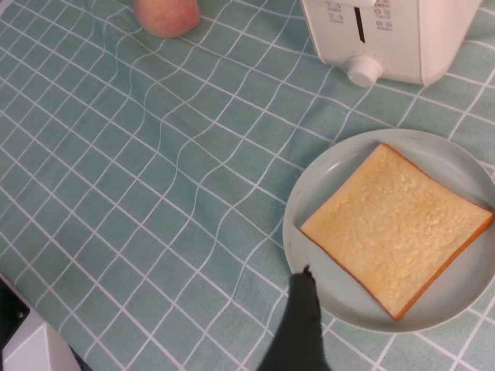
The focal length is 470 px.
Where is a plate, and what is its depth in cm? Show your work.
Location: (443, 160)
Edges: (329, 149), (463, 309)
Size in the image = sqrt((463 - 329)**2 + (309 - 149)**2) = 209 px
Actual size ~ 18.8 cm
Depth = focal length * actual size / size in the image = 470 * 18.8 / 209 = 42.3 cm
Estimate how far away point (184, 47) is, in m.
0.632
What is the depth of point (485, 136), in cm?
43.4
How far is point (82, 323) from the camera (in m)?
0.523
